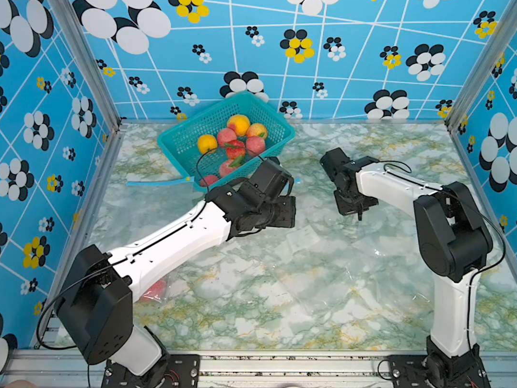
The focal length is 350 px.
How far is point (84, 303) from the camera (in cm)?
45.6
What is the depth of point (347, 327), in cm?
81.6
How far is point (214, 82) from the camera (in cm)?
115.6
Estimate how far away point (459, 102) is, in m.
1.174
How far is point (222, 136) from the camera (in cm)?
110.8
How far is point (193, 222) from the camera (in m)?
0.530
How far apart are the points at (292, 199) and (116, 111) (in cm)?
78.9
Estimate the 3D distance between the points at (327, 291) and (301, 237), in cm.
15.2
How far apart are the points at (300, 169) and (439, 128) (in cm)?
51.9
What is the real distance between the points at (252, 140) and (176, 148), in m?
0.239
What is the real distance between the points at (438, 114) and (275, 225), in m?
0.834
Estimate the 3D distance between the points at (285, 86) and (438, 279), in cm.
77.4
